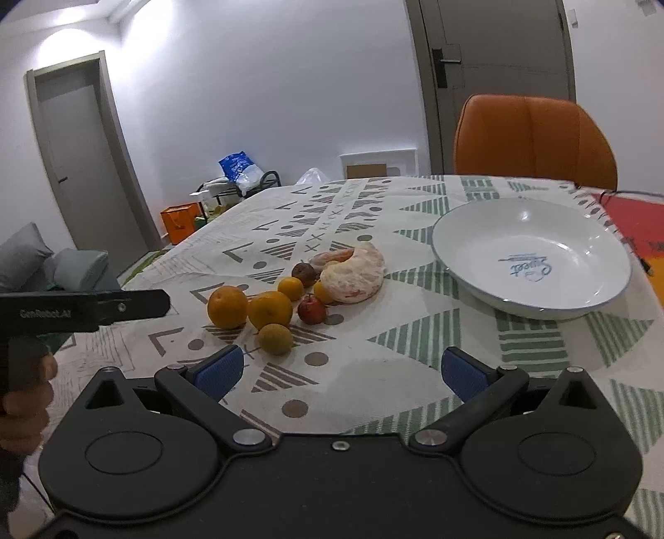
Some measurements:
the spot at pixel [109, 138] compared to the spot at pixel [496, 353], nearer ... The spot at pixel [496, 353]
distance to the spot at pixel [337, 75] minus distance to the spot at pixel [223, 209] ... -0.60 m
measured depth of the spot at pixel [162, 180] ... 2.32 m
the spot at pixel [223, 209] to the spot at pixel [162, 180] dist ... 0.82 m
